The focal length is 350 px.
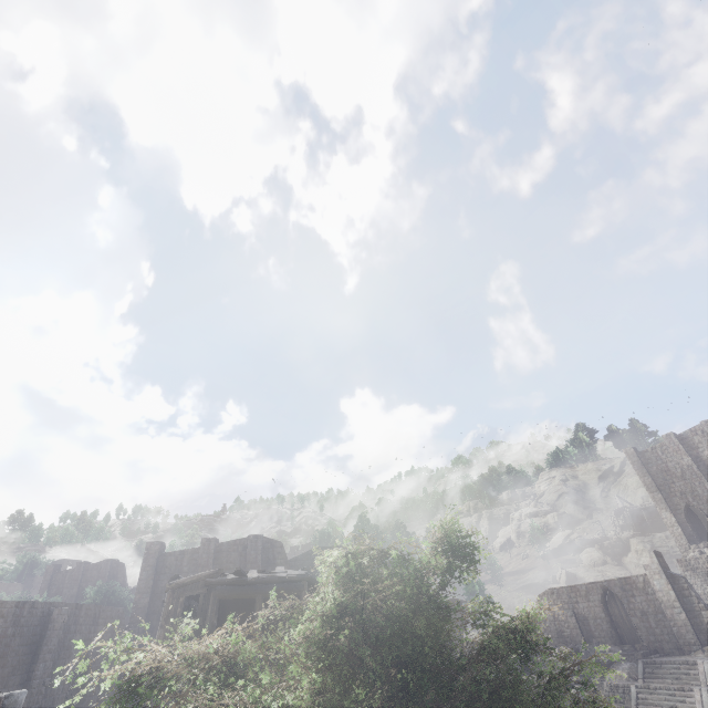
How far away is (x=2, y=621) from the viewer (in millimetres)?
18328

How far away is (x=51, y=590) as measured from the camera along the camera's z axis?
50.6 m

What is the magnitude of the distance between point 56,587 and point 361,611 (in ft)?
227

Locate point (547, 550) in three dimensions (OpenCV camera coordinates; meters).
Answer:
(43.45, 44.20, 79.69)

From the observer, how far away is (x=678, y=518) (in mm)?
42469

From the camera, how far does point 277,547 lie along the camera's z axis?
32.6 meters

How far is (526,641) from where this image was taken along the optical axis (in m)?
5.86

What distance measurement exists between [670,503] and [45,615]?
201 ft

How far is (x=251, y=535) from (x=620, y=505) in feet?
250

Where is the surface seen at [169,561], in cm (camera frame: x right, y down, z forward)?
(-1659, 1869, 3189)

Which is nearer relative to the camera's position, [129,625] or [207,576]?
[207,576]

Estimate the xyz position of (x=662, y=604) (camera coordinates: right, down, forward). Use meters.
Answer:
(23.59, 19.19, 27.11)

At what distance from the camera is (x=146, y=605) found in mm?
29625

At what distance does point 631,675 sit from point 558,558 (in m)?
65.4

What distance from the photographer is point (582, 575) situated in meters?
63.9

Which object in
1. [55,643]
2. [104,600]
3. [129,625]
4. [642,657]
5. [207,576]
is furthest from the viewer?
[104,600]

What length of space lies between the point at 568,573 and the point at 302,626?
79616 millimetres

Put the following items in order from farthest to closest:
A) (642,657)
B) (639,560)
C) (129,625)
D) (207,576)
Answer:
(639,560)
(129,625)
(642,657)
(207,576)

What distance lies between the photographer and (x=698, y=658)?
23.5 m

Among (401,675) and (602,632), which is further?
(602,632)

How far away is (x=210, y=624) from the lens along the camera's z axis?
56.1 ft

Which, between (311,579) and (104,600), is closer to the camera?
(311,579)

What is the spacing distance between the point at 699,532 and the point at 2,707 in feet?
195
